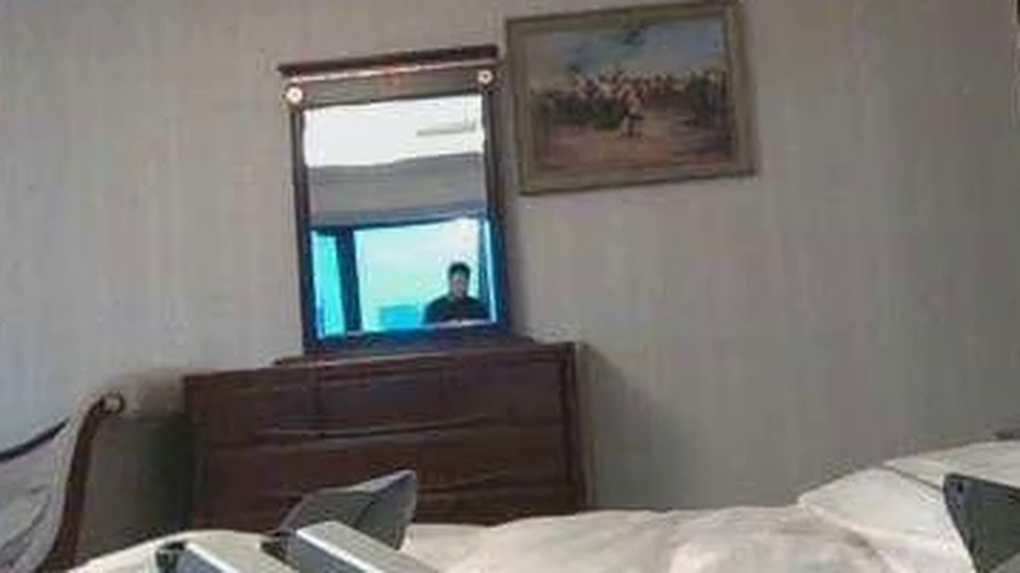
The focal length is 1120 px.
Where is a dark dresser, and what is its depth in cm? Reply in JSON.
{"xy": [482, 417], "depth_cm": 321.6}
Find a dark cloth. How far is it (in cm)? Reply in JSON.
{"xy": [451, 309], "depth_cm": 370.6}
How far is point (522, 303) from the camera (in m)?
3.728
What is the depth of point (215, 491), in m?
3.228
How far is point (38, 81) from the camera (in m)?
3.817
